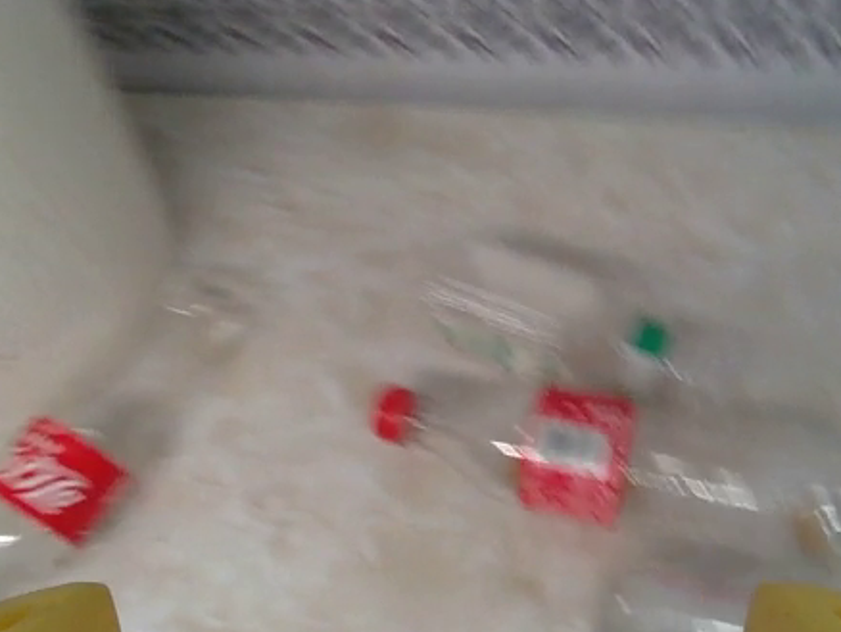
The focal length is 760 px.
### How should the green cap @ <648, 337> be displaced, using the camera's left/right, up/down and forward/back directions, so that it sits where the red label @ <58, 479> is? (in mm) Use signs: + is right and down and forward.
(-299, 72, -11)

### If the gripper stays put, does the red cap @ <396, 404> need to shift left to align with it? Return a boolean.
False

### If the gripper travels 100 millimetres the way it's pointing, do its fingertips pass the point level with the red cap @ <396, 404>? Return a boolean.
False

